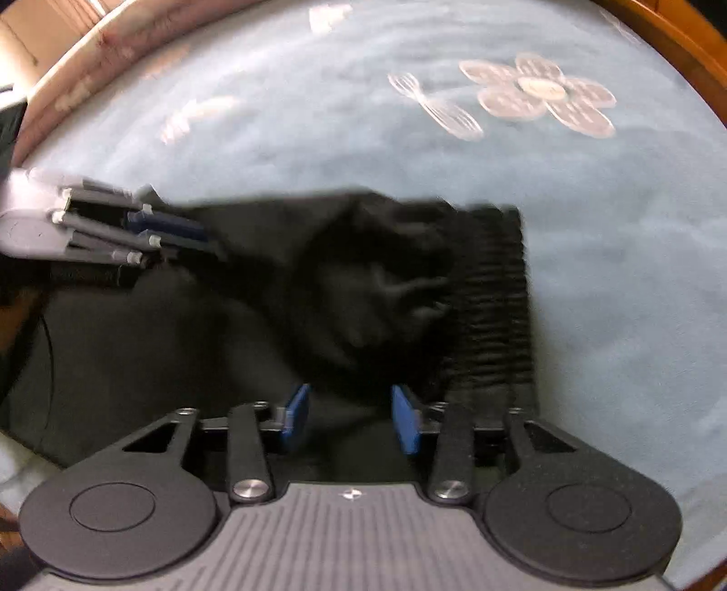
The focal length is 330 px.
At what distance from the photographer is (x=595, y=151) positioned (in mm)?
204

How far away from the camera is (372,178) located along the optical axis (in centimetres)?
23.9

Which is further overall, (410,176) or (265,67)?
(265,67)

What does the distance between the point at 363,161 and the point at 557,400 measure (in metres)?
0.217

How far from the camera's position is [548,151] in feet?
0.701

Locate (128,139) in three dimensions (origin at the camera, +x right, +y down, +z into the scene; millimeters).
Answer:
(-356, -274, 401)

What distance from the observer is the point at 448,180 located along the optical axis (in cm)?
22.3

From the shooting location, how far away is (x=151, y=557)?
3.5cm

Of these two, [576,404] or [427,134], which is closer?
[576,404]

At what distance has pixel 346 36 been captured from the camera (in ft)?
1.151

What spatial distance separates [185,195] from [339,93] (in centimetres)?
18.5

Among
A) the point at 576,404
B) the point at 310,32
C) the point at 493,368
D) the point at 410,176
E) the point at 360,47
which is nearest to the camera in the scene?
the point at 493,368

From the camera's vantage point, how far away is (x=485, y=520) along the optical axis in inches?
1.87

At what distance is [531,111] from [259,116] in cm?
27.3

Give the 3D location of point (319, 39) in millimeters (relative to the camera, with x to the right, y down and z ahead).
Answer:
(-46, -385, 364)

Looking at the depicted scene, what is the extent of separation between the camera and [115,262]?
0.143 metres

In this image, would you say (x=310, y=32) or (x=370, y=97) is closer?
(x=370, y=97)

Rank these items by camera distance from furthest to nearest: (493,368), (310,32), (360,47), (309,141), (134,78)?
(134,78) > (310,32) > (360,47) > (309,141) > (493,368)

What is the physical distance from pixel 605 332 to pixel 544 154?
5.73 inches

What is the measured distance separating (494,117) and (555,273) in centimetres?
15.3

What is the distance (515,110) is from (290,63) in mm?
289

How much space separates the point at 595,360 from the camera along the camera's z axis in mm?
157

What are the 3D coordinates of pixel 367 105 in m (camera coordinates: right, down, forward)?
(0.015, -0.193, 0.276)
